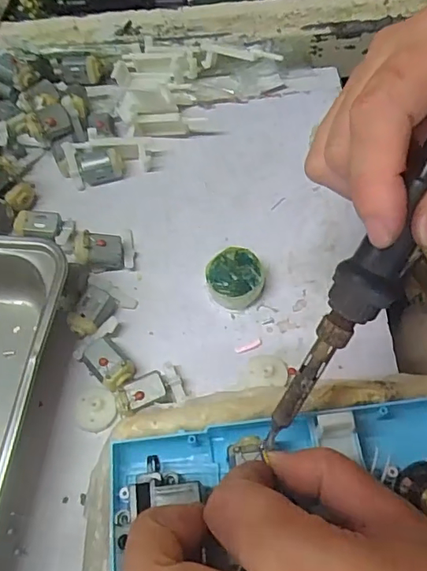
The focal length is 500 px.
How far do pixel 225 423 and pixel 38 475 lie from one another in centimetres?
11.0

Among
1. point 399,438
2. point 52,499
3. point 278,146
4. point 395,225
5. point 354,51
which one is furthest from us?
point 354,51

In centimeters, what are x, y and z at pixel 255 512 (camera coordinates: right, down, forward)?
(1.3, 6.8, 15.1)

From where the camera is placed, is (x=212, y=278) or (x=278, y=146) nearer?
(x=212, y=278)

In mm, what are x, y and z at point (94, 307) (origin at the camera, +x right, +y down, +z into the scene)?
(-68, 13, 284)

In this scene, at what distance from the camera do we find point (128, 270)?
0.31 m

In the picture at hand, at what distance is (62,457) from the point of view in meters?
0.26

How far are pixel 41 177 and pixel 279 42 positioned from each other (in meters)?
0.20

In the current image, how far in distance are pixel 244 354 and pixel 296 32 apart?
0.26 m

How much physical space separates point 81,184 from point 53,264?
9.7cm

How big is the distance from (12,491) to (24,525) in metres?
0.02

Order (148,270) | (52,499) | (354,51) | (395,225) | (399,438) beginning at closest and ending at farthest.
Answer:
1. (395,225)
2. (399,438)
3. (52,499)
4. (148,270)
5. (354,51)

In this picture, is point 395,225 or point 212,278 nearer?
point 395,225

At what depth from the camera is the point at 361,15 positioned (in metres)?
0.39

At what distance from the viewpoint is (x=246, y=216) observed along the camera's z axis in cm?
32.5

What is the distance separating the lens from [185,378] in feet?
0.91

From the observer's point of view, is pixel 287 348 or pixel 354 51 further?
pixel 354 51

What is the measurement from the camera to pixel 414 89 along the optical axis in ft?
0.51

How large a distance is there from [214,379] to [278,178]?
14.4 cm

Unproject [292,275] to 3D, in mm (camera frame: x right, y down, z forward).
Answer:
(48, -6, 302)

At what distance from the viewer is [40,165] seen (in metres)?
0.36

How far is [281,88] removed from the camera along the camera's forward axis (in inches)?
14.61

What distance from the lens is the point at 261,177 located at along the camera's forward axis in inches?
13.40
